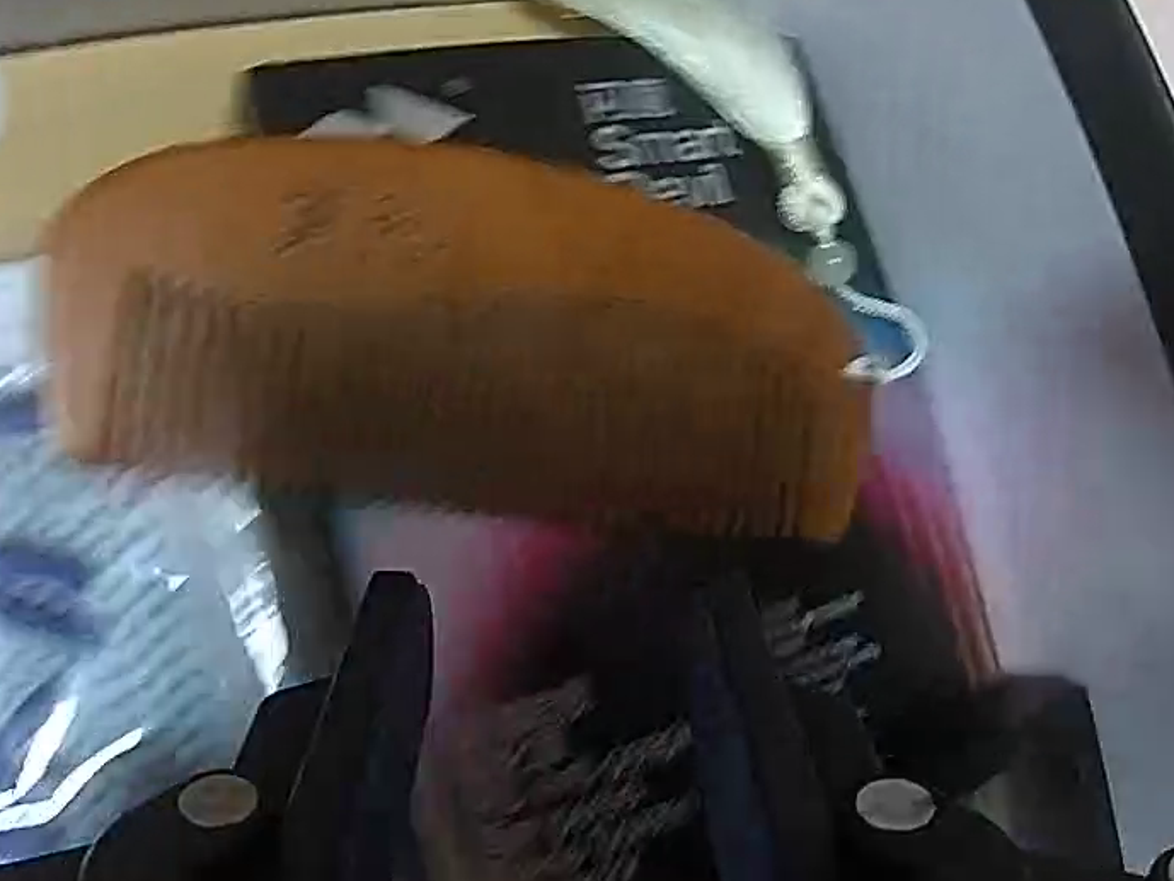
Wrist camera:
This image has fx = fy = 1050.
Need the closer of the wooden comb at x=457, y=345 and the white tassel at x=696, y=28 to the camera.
the wooden comb
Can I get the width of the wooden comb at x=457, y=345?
about 4.5 cm
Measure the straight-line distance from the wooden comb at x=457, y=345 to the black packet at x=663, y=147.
about 5.9 cm
